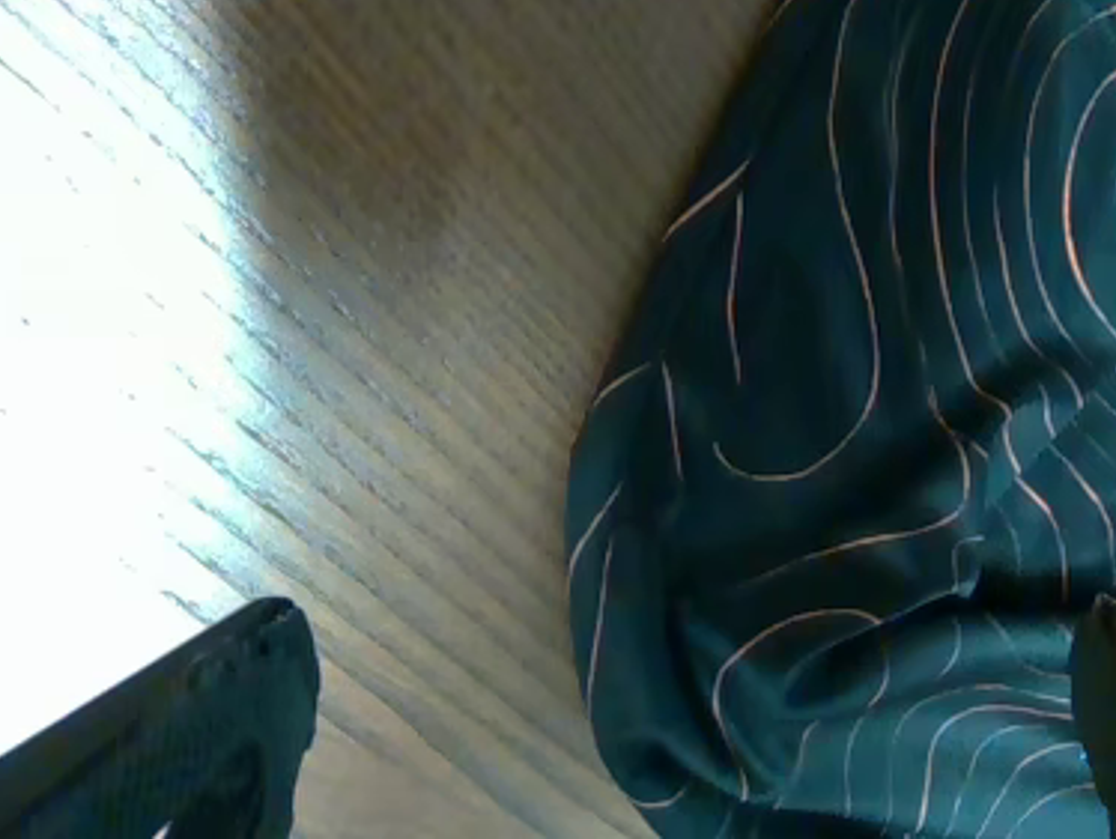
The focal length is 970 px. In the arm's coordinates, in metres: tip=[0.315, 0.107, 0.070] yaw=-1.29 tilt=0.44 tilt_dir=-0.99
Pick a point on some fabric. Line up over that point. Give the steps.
Fabric: at (1051, 359)
Going straight down, the gripper lands at: (491, 354)
Gap right in the image ≈ 0.123 m
Gap up in the image ≈ -0.019 m
Image right, in the arm's axes = (cos(yaw), sin(yaw)) = (cos(-1.29), sin(-1.29)) = (0.277, -0.961)
Image up, in the arm's axes = (-sin(yaw), cos(yaw)) = (0.961, 0.277)
Move = gap right × image right + gap up × image up = 0.123 × (0.277, -0.961) + (-0.019) × (0.961, 0.277) = (0.016, -0.123) m
Target = tip + move = (0.315, 0.107) + (0.016, -0.123) = (0.331, -0.016) m
Distance to move = √(0.016² + (-0.123)²) = 0.124 m
Lined up already (within 0.02 m)? 0.124 ≥ 0.02, so no
